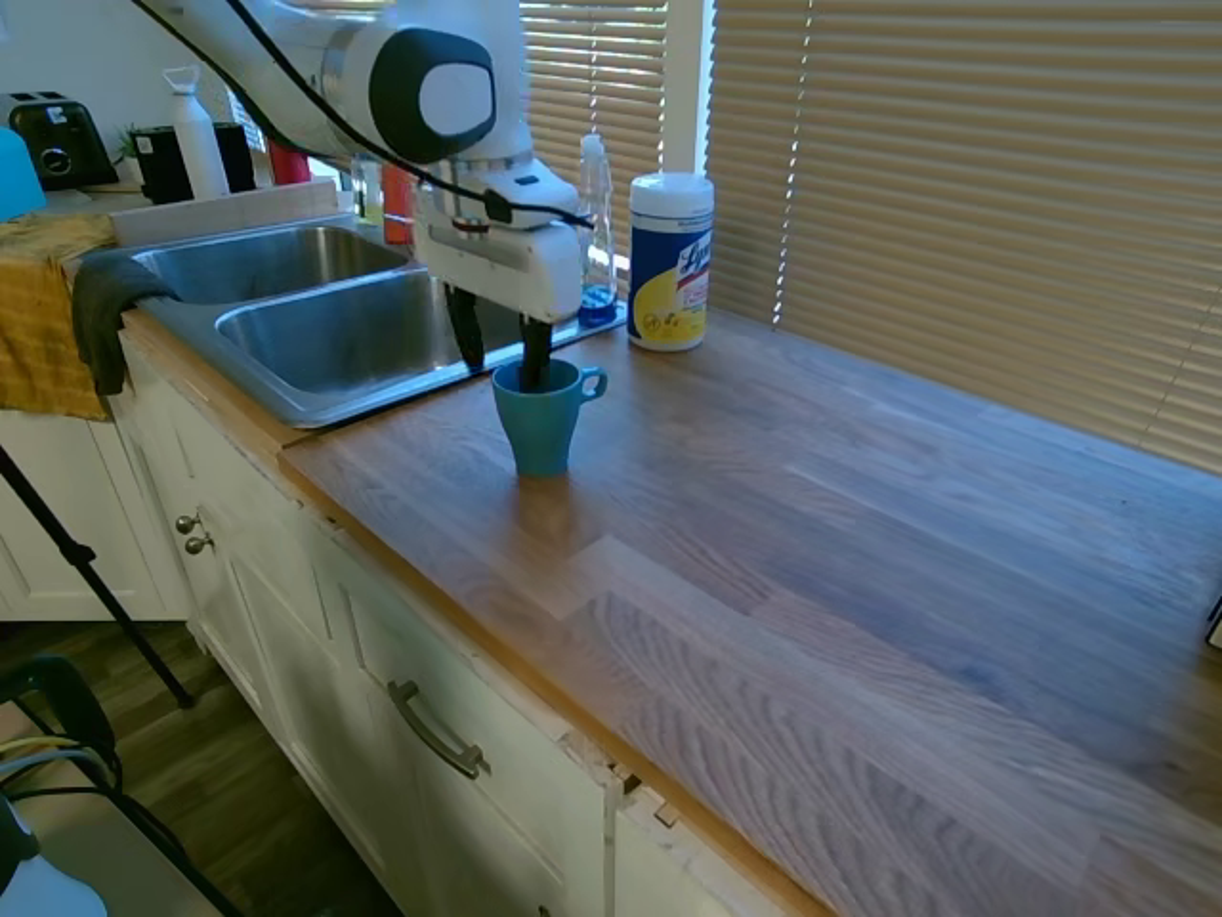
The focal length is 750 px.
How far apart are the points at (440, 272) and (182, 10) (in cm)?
28.3
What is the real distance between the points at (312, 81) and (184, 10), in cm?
7.9
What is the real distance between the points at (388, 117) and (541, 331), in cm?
22.4
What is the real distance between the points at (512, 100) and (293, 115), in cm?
16.0
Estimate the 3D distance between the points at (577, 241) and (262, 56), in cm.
25.4
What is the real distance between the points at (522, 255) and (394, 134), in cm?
14.6
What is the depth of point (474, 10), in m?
0.53
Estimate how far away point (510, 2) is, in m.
0.55
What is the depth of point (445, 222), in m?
0.67
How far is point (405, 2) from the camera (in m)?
0.50
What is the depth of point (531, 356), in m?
0.67
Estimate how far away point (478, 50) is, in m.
0.52
